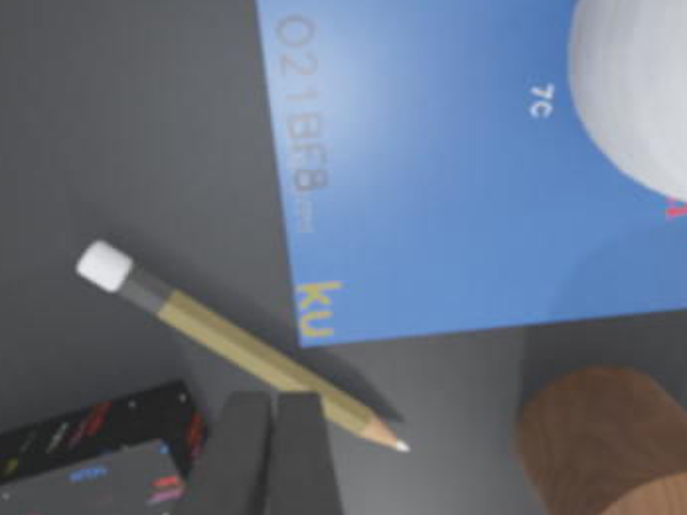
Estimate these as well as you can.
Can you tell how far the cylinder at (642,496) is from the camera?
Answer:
150 mm
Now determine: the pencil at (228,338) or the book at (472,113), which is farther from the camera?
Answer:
the pencil
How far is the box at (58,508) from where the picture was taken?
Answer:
163 mm
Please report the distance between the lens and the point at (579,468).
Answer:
165 mm
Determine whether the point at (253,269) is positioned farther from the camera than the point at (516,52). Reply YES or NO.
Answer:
YES
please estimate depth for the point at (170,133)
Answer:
155 mm
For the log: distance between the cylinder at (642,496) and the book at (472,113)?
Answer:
111 mm
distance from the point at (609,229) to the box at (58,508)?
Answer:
179 mm
